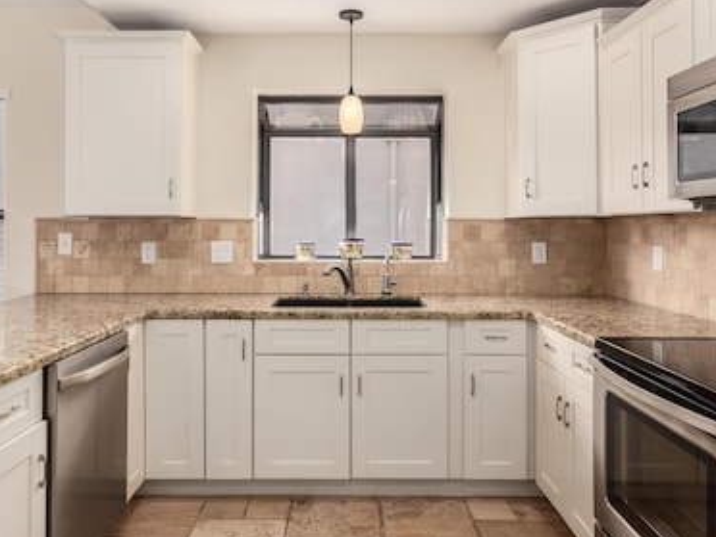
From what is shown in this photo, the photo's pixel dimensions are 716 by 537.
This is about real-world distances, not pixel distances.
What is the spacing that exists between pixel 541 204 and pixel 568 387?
985 millimetres

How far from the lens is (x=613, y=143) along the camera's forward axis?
8.77 ft

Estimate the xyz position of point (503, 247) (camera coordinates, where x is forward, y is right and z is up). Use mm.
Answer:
(3380, 814, 128)

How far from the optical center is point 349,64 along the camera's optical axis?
3343mm

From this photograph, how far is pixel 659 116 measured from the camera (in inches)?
89.9

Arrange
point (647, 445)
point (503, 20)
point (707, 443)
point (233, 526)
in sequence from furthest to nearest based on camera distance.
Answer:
point (503, 20)
point (233, 526)
point (647, 445)
point (707, 443)

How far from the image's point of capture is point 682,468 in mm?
1500

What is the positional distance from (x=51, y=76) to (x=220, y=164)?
1.06 m

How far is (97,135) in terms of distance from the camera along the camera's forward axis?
117 inches

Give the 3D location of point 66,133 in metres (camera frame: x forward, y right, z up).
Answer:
(2.97, -1.47, 0.69)

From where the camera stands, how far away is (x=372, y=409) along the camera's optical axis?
2.83 metres

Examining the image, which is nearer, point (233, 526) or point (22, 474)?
point (22, 474)

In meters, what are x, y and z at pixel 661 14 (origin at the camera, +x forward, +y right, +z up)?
(2.19, 1.13, 0.95)

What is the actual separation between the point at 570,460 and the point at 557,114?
1583 millimetres

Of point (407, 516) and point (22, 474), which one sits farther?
point (407, 516)

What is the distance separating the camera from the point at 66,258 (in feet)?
10.9

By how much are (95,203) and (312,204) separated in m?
1.19

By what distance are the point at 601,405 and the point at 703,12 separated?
1287 mm

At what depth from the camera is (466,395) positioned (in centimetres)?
282

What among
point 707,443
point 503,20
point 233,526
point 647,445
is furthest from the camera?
point 503,20

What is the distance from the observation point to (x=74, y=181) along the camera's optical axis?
9.83 feet

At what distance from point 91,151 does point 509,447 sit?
2482 mm

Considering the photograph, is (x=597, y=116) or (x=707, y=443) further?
(x=597, y=116)
